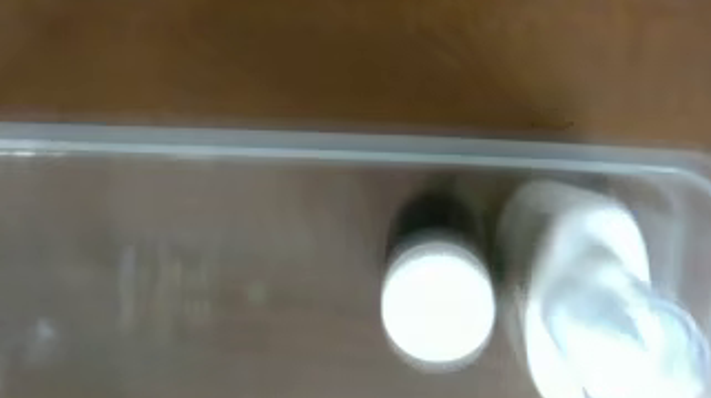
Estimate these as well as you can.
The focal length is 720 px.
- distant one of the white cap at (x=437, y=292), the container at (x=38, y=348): The container.
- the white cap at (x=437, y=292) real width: 2.9 cm.
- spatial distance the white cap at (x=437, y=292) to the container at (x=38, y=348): 21.8 cm.
